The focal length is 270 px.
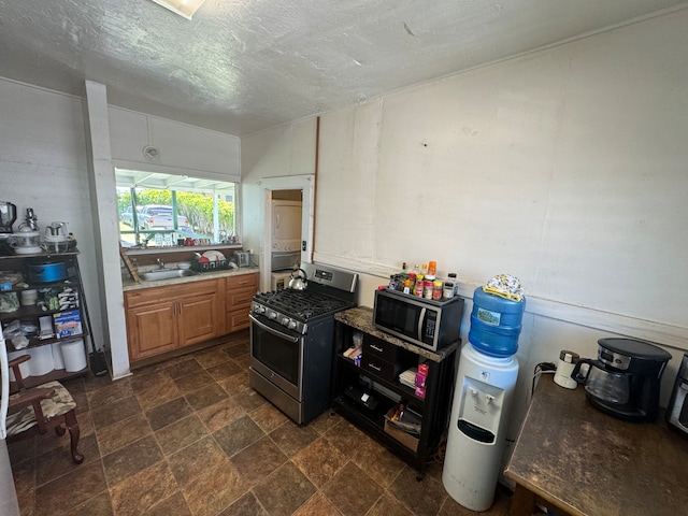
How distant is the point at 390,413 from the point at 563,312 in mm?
1292

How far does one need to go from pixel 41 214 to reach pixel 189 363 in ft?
6.30

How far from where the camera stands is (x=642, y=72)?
1253 mm

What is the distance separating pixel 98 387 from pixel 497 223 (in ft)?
11.6

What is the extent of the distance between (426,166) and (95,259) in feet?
10.7

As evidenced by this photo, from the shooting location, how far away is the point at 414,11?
1245 millimetres

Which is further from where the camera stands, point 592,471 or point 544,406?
point 544,406

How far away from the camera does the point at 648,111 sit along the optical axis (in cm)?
125

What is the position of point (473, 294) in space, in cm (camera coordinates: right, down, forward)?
(80, 22, 168)

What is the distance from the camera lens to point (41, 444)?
1.86 meters

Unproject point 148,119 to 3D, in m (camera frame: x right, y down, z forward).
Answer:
(-2.08, -1.47, 2.90)

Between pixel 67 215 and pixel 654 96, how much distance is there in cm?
426

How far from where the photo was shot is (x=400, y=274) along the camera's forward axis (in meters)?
1.97

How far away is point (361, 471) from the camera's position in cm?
178

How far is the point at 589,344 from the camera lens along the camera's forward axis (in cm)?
144

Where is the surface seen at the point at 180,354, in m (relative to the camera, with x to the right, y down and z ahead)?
(-1.82, 1.07, 3.02)

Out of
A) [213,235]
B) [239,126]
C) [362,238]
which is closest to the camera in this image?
[362,238]

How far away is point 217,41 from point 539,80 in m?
1.80

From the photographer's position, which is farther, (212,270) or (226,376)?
(212,270)

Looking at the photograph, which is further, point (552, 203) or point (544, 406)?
point (552, 203)

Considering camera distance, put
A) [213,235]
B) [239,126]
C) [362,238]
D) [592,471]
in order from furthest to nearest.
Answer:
[213,235] > [239,126] > [362,238] > [592,471]

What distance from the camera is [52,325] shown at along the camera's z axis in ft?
7.75

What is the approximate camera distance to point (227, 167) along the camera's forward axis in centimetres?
359
